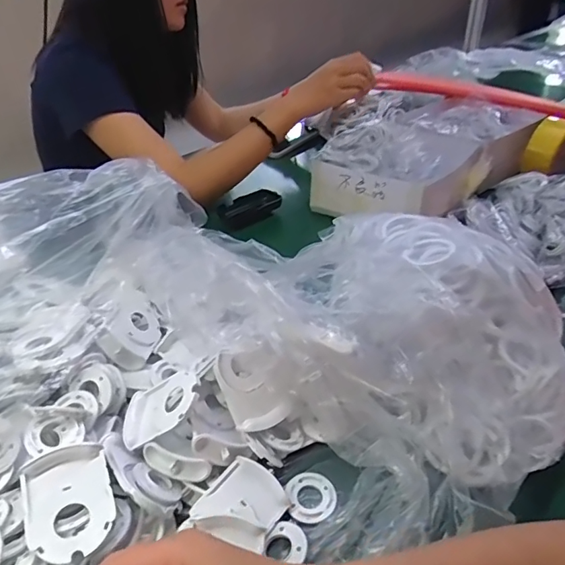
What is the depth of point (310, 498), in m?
0.410
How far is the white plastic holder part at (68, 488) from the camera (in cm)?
35.3
